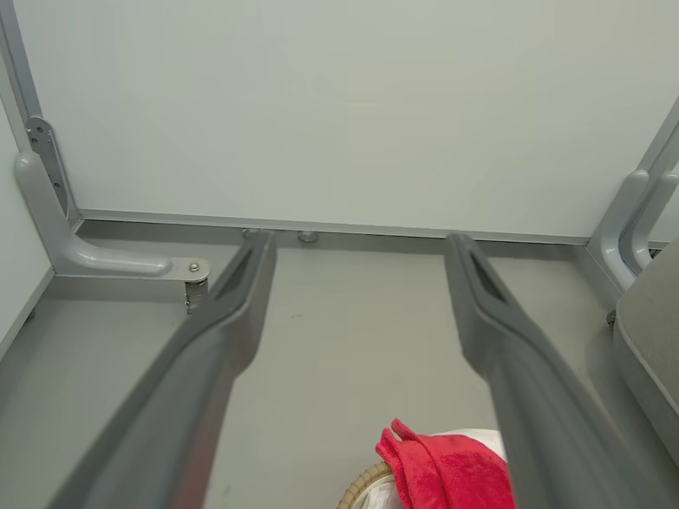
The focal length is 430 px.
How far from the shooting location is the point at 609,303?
76.3cm

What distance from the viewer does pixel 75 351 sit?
1.882 ft

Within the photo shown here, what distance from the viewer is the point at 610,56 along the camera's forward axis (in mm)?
568

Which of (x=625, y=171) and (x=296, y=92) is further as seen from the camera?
(x=625, y=171)

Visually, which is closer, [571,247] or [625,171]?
[625,171]

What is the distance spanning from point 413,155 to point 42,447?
1.983 feet

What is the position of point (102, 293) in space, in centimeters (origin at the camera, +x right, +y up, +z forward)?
(-35.4, -5.8, 64.5)

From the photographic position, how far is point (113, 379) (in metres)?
0.554

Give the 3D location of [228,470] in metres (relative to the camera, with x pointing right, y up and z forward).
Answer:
(-0.124, -0.242, 0.494)

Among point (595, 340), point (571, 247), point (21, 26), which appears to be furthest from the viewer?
point (571, 247)

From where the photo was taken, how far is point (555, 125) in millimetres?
633

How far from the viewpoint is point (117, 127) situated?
1.881 ft

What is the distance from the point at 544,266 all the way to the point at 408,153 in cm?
38.5

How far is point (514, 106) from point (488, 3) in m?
0.155

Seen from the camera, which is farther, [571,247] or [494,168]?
[571,247]

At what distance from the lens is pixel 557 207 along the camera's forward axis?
2.426 feet

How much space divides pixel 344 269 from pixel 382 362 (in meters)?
0.194

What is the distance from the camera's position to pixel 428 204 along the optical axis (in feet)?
2.340

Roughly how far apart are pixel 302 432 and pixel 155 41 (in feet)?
1.682

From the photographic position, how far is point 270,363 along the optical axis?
59.7 cm

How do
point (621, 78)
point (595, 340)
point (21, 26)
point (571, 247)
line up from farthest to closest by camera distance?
point (571, 247) > point (595, 340) > point (621, 78) > point (21, 26)

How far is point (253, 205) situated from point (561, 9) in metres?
0.517

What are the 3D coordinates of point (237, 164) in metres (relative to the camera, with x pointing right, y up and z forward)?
(-0.152, 0.135, 0.631)
